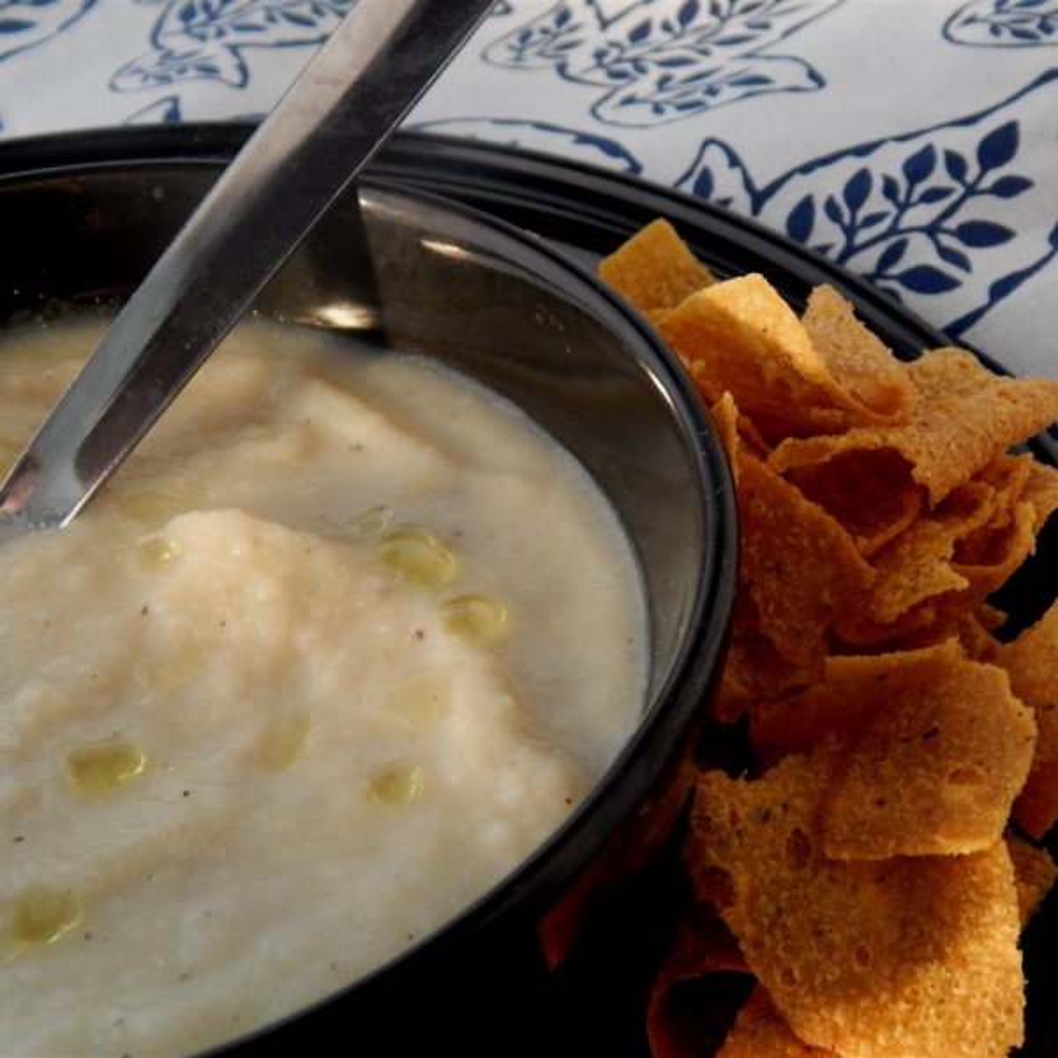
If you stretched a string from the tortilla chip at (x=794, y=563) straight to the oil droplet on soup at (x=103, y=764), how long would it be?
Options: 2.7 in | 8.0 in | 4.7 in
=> 4.7 in
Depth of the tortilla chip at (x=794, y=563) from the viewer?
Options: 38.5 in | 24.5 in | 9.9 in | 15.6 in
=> 15.6 in
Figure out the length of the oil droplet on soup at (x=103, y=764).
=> 0.5 in
